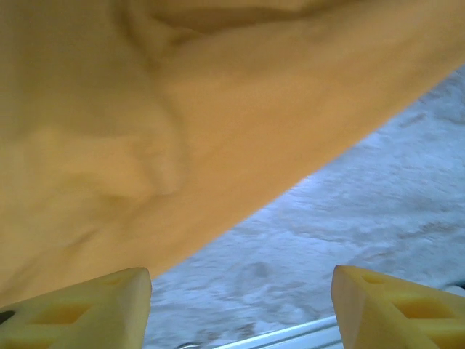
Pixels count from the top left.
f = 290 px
Give the lateral move that would center the gripper on the cloth at <160, 118>. Answer in a sentence. I'd say 4.7 cm to the left.
Tell me the along-axis distance from the gripper's tips to the cloth at <160, 118>. Tell me briefly. 9.9 cm forward.
